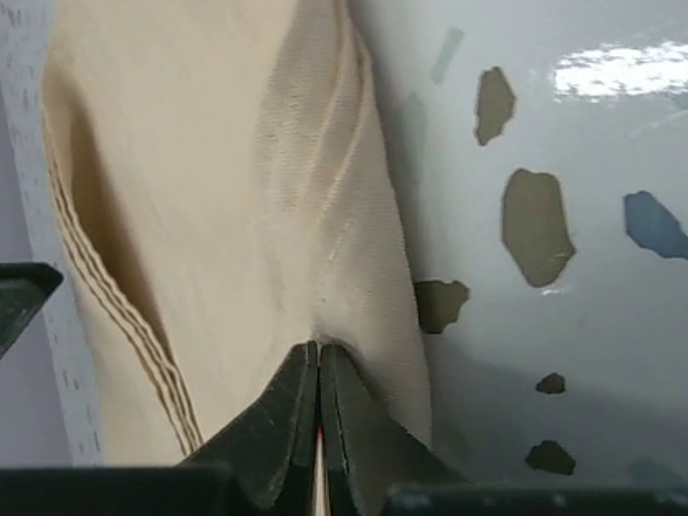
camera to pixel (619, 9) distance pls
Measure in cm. 8.6 cm
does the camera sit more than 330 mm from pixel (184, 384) no
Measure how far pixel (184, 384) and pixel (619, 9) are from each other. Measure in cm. 22.3 cm
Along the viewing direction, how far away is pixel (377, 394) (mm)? 130 mm
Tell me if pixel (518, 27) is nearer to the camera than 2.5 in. no
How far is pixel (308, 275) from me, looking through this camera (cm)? 14.1 cm
